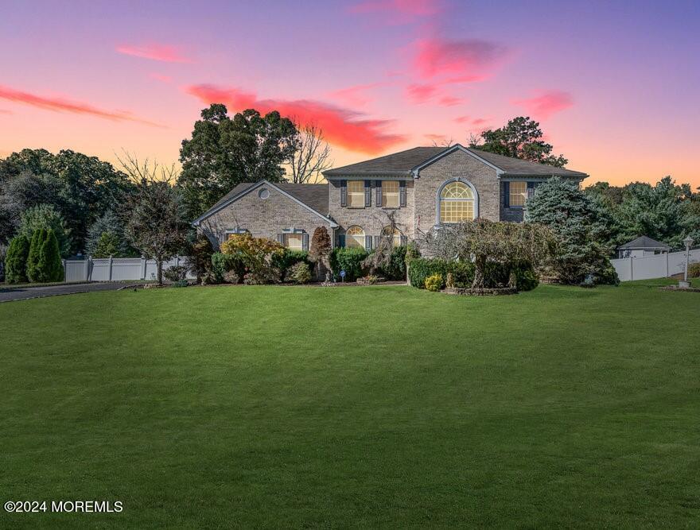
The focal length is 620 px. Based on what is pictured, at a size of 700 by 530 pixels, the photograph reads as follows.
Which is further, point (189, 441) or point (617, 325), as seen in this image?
point (617, 325)

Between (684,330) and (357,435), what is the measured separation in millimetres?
14708

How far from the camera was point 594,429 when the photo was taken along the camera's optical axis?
9977 millimetres

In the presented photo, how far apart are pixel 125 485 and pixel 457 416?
6092mm

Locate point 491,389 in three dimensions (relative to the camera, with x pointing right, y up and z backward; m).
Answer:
(3.13, -2.76, -13.66)

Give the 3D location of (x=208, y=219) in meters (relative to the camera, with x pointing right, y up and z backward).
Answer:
(-9.28, 2.96, -40.44)

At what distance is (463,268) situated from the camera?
27188 millimetres

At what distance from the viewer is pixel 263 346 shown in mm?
18703

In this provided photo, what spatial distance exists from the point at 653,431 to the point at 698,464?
1.80 m

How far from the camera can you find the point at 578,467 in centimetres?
788

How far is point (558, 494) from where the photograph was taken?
22.7ft

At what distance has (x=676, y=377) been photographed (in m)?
14.8

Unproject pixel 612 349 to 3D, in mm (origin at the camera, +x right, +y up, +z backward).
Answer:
(7474, -2397, -17594)

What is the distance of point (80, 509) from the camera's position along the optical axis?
21.8 ft

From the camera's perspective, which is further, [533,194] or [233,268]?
[533,194]

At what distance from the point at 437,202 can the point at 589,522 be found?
1335 inches

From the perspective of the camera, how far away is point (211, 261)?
107ft

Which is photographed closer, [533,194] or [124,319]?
[124,319]

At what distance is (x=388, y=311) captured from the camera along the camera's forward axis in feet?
76.6

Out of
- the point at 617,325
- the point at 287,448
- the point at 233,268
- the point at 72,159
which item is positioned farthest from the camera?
the point at 72,159

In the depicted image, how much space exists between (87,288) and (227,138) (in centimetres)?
3712

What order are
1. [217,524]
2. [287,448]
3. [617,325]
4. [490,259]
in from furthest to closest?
[490,259] > [617,325] > [287,448] > [217,524]

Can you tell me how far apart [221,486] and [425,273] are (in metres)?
21.1
